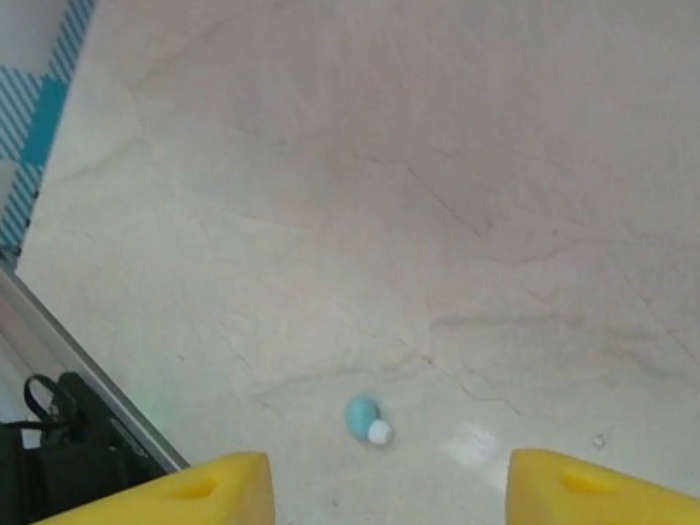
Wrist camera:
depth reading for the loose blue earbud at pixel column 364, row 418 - 35 cm.
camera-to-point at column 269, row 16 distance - 43 cm.
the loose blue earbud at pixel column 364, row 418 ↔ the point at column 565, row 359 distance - 11 cm.
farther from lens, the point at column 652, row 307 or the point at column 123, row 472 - The point at column 123, row 472.
